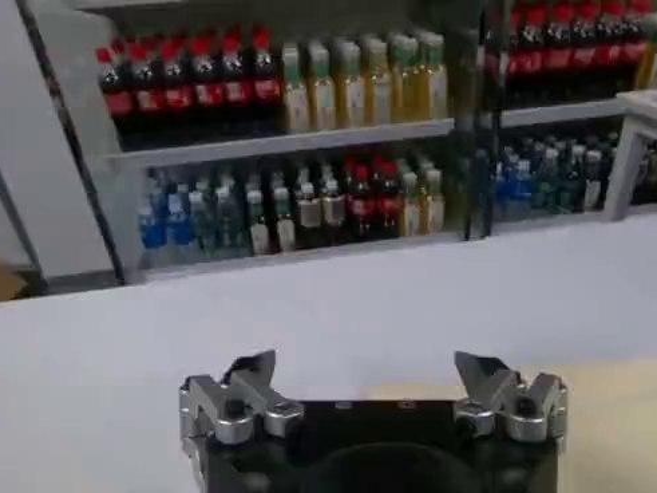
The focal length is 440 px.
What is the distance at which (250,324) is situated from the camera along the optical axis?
37.9 cm

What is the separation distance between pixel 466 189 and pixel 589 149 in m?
0.43

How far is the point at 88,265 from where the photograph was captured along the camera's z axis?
76.57 inches

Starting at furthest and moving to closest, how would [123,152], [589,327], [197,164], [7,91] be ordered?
[7,91]
[197,164]
[123,152]
[589,327]

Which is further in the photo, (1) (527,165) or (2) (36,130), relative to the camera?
(2) (36,130)

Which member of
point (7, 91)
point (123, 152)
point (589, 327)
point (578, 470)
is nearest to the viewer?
point (578, 470)

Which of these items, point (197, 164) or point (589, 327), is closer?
point (589, 327)

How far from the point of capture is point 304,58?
1119 millimetres

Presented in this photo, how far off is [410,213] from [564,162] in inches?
18.46

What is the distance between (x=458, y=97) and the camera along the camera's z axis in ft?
3.70

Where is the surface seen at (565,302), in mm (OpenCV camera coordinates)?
(201, 47, 367)

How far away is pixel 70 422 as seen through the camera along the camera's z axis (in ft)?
0.99

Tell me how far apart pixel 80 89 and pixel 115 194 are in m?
0.26

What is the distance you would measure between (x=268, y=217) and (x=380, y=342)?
3.170 ft

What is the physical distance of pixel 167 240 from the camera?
123.0 cm

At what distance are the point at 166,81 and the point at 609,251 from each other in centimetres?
101.1

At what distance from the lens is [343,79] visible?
1119 mm

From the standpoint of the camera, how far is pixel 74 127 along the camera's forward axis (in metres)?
1.00

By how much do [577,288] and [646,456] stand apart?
0.17 metres

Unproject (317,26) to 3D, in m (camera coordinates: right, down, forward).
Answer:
(-0.031, -0.650, 1.309)

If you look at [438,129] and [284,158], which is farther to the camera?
[284,158]

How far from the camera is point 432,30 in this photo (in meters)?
1.18

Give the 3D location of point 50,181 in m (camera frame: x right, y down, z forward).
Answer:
(-1.101, -0.256, 1.769)
